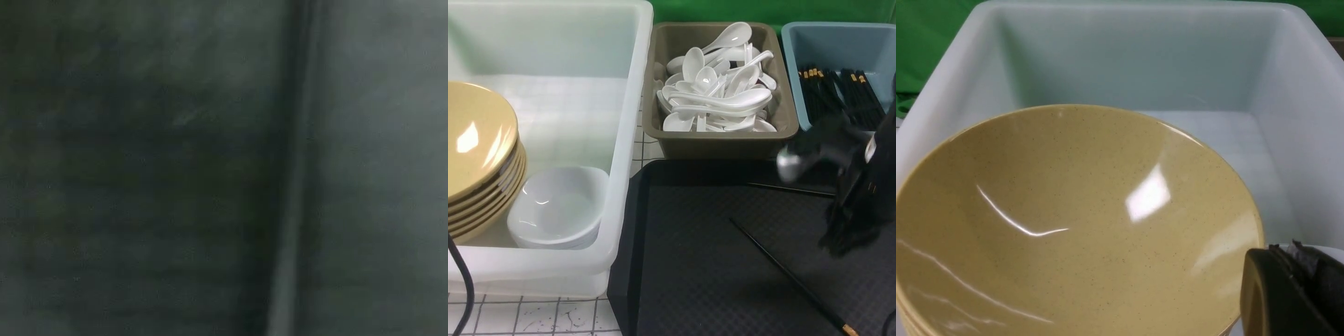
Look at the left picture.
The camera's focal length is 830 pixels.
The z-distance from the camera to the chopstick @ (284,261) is 199 millimetres.
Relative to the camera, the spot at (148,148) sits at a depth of 198 millimetres.
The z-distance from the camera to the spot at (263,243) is 199 millimetres.
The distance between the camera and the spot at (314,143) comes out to 195 millimetres.
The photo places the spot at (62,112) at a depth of 197 millimetres.
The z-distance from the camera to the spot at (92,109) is 197 millimetres.
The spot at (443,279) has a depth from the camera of 197 millimetres.
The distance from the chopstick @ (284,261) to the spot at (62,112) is 64 millimetres.
